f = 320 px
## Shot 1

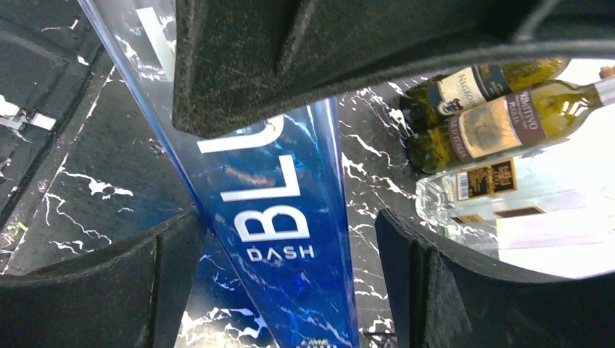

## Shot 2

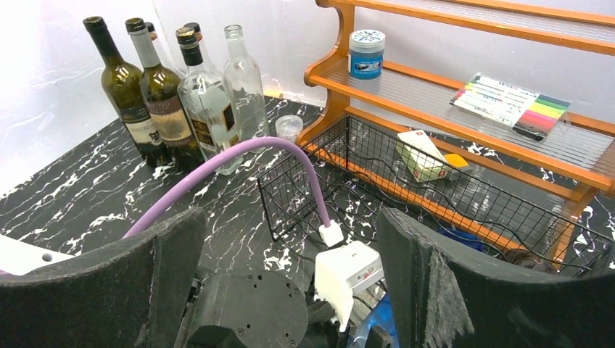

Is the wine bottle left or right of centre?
Left.
